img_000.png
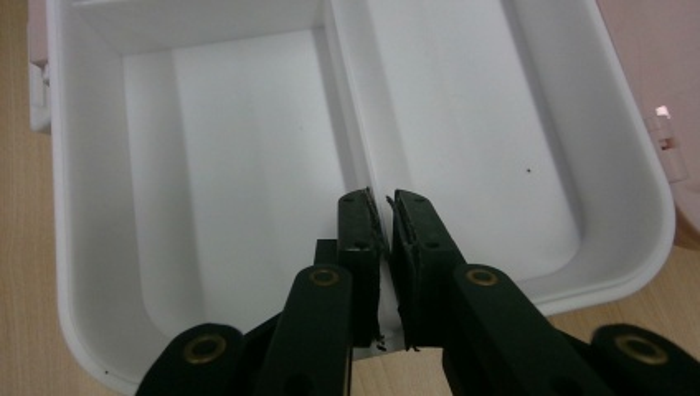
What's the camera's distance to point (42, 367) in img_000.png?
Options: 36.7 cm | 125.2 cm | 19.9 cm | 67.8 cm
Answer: 19.9 cm
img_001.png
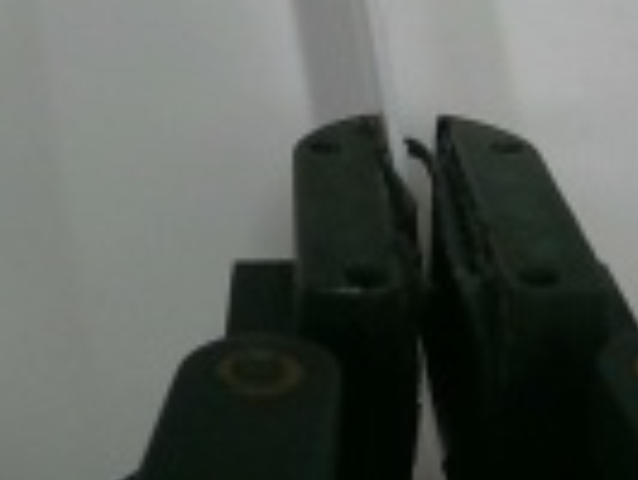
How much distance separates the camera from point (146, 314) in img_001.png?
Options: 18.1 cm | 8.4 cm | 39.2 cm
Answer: 18.1 cm
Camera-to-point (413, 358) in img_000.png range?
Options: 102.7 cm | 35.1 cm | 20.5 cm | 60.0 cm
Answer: 20.5 cm
